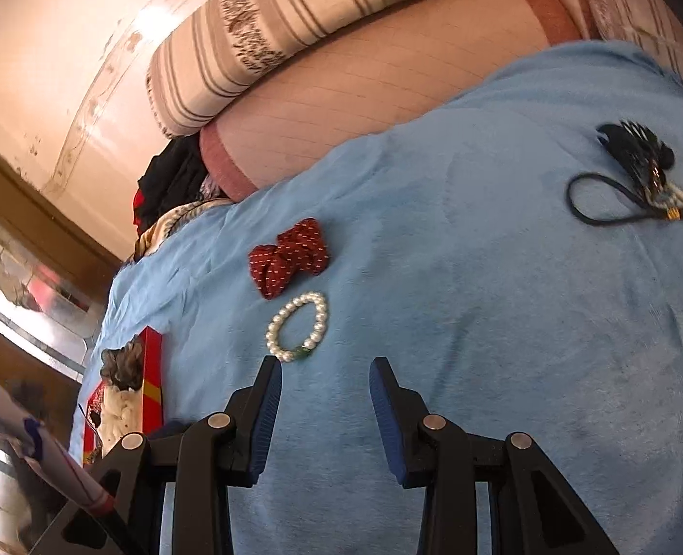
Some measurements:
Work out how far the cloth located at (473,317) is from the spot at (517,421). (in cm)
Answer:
7.5 centimeters
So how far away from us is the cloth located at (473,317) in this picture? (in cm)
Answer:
18.3 centimeters.
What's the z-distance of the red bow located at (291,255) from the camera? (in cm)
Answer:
The depth is 29.0 centimeters.
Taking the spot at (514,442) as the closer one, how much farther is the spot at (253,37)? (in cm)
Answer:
Just about 26.7 centimeters.
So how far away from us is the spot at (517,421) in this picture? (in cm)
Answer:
About 13.0 centimeters from the camera.
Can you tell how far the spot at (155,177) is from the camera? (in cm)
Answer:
Close to 68.7 centimeters.
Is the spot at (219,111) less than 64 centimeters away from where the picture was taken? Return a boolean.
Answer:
True
